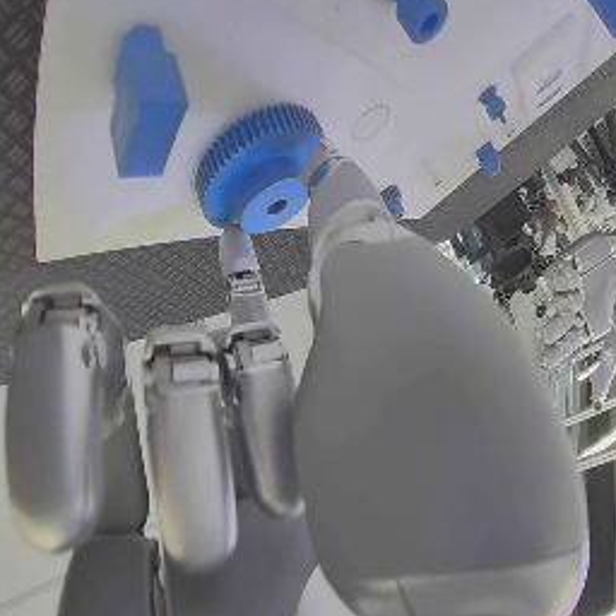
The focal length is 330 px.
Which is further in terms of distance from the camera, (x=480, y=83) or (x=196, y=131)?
(x=480, y=83)

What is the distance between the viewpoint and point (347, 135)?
0.516 feet

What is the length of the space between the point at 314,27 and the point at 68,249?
12.1 centimetres

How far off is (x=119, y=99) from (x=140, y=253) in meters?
0.109

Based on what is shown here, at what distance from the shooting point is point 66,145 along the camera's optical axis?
0.080 m

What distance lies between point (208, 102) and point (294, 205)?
2.19 inches

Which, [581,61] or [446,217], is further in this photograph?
[446,217]

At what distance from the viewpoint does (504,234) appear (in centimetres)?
180.4

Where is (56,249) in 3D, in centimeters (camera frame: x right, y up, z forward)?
(-10.8, 1.9, 11.5)

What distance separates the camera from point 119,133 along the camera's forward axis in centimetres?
6.7

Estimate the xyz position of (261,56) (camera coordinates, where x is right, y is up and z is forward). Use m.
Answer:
(-0.016, 0.064, 0.091)

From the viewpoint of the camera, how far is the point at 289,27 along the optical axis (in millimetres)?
86

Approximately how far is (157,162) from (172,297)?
16.6cm

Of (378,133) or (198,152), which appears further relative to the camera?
(378,133)

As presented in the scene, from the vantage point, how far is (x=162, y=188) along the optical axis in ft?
0.401

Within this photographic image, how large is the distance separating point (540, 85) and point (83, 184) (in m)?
0.289

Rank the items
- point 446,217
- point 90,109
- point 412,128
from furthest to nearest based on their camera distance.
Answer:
1. point 446,217
2. point 412,128
3. point 90,109

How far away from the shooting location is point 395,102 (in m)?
0.148

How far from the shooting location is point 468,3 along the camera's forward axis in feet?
0.316

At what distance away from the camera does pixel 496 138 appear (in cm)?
26.7

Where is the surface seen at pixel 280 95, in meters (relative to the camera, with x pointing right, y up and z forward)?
(-0.011, 0.063, 0.111)

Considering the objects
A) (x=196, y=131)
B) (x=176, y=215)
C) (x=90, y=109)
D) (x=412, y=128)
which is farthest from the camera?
(x=412, y=128)

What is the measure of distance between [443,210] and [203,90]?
1.376 feet
